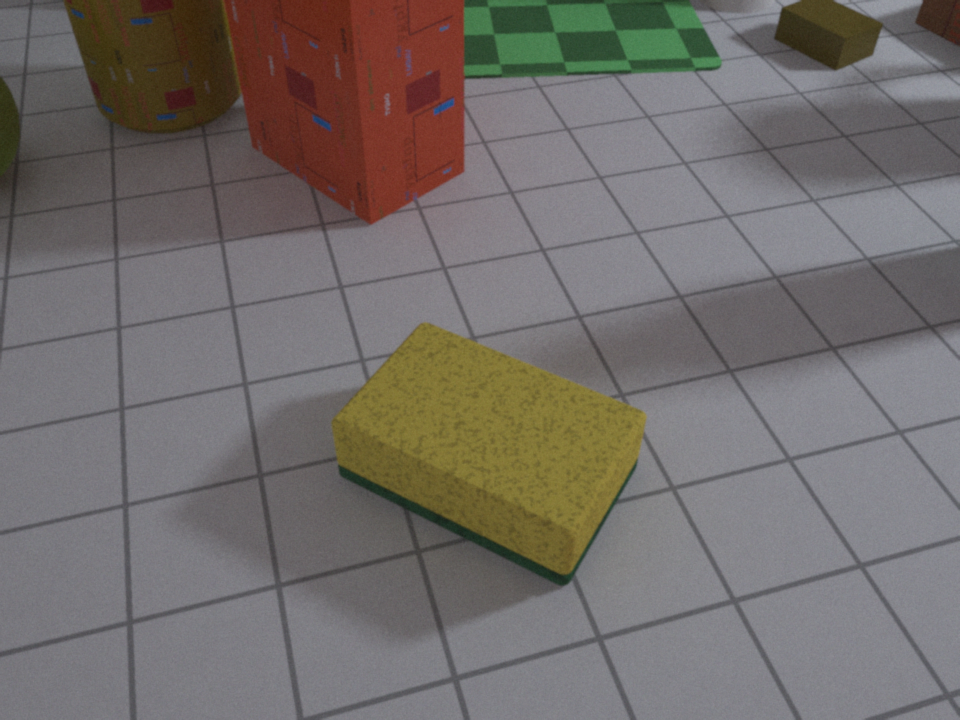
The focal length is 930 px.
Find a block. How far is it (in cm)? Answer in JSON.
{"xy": [828, 32], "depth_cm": 54.6}
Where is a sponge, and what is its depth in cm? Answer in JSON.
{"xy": [490, 449], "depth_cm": 30.8}
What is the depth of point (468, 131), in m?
0.502
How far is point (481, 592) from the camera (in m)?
0.306
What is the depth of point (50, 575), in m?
0.309
